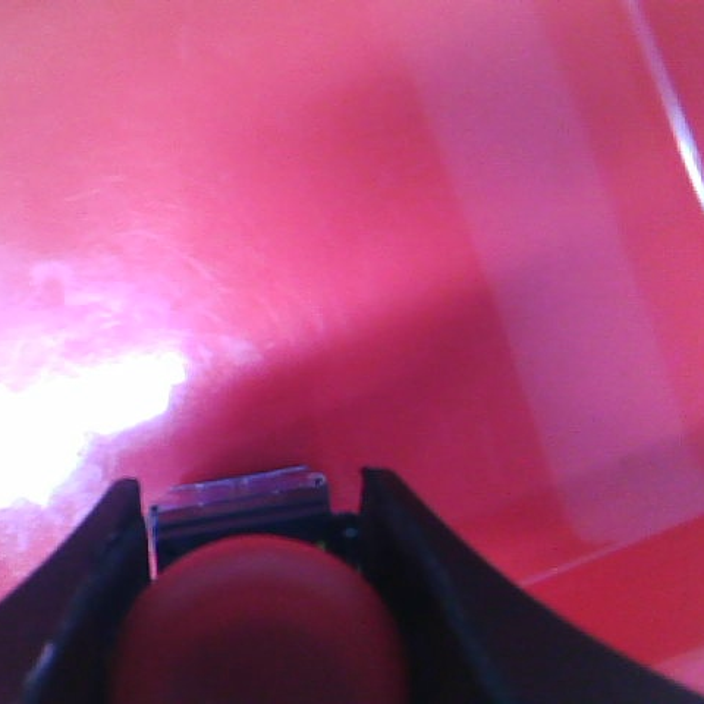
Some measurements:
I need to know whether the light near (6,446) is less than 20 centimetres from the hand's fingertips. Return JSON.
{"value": true}
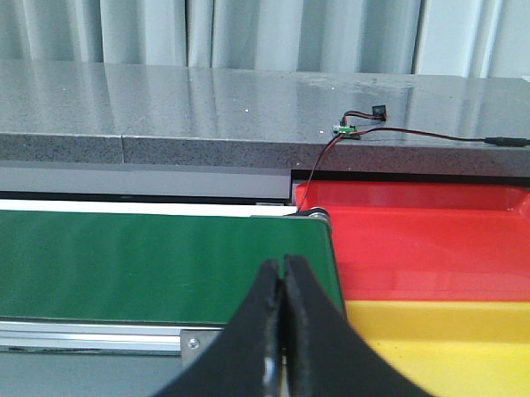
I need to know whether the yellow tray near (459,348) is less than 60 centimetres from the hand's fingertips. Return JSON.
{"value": true}
